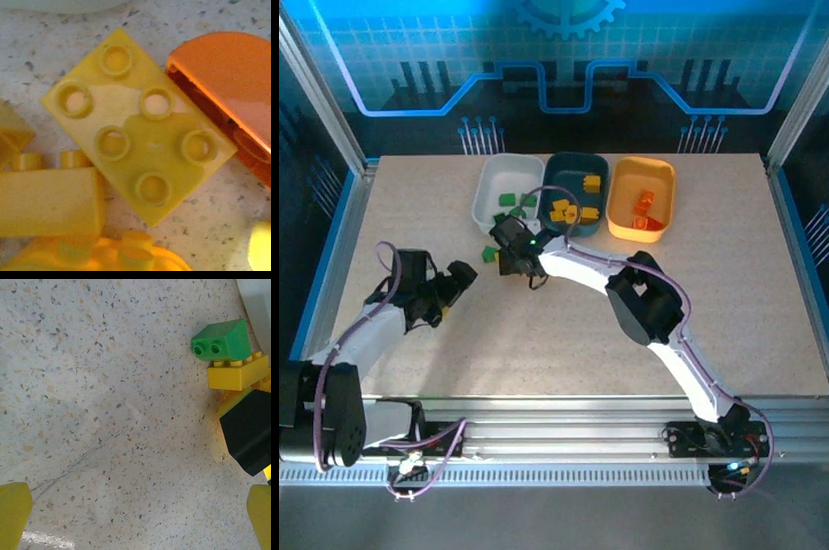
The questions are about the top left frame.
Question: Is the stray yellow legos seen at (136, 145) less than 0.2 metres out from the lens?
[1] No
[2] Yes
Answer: [2] Yes

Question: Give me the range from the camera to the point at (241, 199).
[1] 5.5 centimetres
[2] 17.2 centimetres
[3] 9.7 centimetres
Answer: [3] 9.7 centimetres

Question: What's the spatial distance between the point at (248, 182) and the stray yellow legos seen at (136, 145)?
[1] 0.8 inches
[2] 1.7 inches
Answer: [2] 1.7 inches

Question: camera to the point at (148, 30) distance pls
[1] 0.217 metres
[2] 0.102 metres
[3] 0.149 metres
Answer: [2] 0.102 metres

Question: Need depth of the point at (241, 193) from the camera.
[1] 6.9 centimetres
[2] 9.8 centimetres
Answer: [2] 9.8 centimetres

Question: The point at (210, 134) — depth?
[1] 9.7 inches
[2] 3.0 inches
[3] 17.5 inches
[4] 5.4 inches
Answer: [2] 3.0 inches

